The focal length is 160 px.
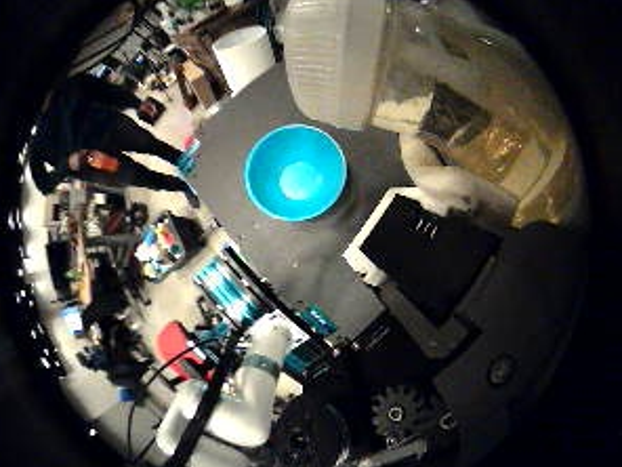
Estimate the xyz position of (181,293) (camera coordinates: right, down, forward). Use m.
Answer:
(-1.475, 0.704, 1.448)

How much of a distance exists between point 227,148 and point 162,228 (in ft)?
3.963

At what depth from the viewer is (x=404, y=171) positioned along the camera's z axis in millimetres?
321

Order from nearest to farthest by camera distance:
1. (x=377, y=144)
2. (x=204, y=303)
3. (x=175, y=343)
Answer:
(x=377, y=144), (x=175, y=343), (x=204, y=303)

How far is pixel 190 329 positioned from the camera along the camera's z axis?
1468 mm

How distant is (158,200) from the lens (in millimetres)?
1347

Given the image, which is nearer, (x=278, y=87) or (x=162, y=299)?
(x=278, y=87)

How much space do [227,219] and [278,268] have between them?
16.1 centimetres

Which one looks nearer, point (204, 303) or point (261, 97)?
point (261, 97)

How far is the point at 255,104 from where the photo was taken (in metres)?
0.334

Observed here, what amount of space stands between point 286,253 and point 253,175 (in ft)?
0.560

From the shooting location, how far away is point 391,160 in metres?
0.320

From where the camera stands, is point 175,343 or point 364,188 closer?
point 364,188

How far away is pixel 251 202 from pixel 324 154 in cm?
18.8

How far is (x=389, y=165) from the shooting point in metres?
0.321

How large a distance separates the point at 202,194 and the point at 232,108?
256 millimetres

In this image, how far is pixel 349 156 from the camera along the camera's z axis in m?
0.325

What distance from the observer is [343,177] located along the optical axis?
0.832ft

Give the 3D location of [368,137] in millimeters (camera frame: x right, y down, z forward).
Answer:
(133, -216, 321)

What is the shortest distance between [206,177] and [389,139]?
1.486 feet

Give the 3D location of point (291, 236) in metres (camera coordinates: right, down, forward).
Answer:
(-0.042, 0.007, 0.336)

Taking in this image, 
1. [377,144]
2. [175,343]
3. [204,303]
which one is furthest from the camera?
[204,303]

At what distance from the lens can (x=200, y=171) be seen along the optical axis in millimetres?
346
